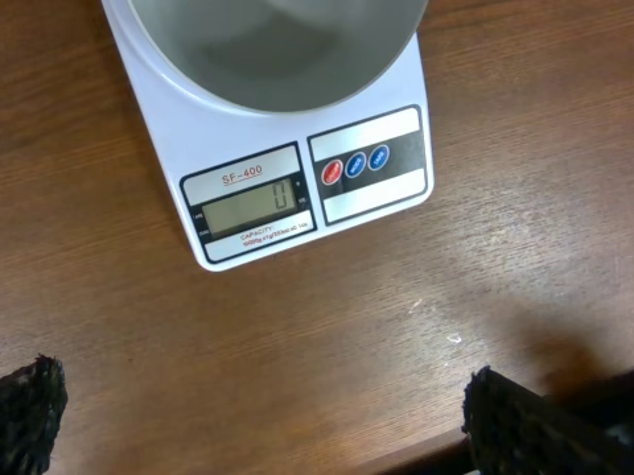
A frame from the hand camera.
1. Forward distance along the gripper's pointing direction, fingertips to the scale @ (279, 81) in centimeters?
around 14 centimetres
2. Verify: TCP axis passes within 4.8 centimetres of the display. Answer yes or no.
yes
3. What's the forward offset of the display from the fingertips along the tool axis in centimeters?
around 16 centimetres
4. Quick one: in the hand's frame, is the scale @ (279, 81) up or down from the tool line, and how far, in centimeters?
up: 5 centimetres
